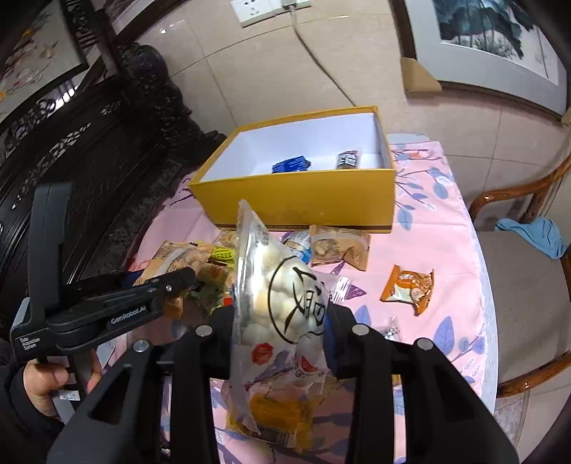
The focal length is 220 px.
**Question:** I need to know which is nearer the camera, the spot at (276, 363) or the spot at (115, 339).
[1] the spot at (276, 363)
[2] the spot at (115, 339)
**Answer:** 1

**Question:** Check: the spot at (384, 102) nearer than 20 cm to camera?
[1] Yes
[2] No
**Answer:** 2

**Question:** Need depth of the spot at (204, 97) from the camera.
[1] 29 cm
[2] 17 cm
[3] 9 cm
[4] 51 cm
**Answer:** 4

**Question:** I want to know how far the spot at (175, 407) is from the camera.
[1] 7 cm
[2] 4 cm
[3] 13 cm
**Answer:** 2

